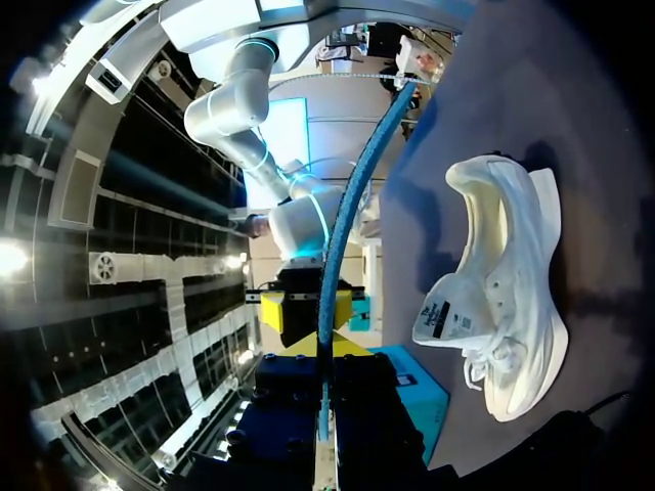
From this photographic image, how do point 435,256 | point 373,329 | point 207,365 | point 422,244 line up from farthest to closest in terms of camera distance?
point 207,365 > point 373,329 > point 422,244 > point 435,256

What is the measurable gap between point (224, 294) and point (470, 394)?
5941mm

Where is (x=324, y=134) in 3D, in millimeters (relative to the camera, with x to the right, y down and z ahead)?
(-11, -1294, 2169)

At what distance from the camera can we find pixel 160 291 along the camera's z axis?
3.25m

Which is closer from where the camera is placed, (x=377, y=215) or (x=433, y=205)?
(x=433, y=205)

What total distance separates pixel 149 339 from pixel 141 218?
7.397 ft

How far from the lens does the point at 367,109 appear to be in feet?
7.02

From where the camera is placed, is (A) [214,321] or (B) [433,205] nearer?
(B) [433,205]

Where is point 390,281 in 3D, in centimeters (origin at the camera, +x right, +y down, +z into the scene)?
(26.2, 12.7, 84.7)

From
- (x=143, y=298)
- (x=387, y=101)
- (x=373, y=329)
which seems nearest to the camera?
(x=373, y=329)

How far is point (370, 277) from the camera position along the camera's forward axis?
1700mm

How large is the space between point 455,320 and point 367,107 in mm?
2671

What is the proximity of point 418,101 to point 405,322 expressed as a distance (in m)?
2.35

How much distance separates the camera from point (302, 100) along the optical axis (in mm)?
1510

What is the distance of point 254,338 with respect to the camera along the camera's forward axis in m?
6.11

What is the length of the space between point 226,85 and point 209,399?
6.08m

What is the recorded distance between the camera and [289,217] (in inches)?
15.35

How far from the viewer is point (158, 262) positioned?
3.24 meters

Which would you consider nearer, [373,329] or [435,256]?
[435,256]

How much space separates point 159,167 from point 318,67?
3.27 metres

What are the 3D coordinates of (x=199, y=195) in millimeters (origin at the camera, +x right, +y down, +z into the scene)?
(-2831, -1222, 4136)

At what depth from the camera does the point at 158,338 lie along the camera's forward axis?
301.4cm

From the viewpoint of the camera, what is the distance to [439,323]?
16.3cm
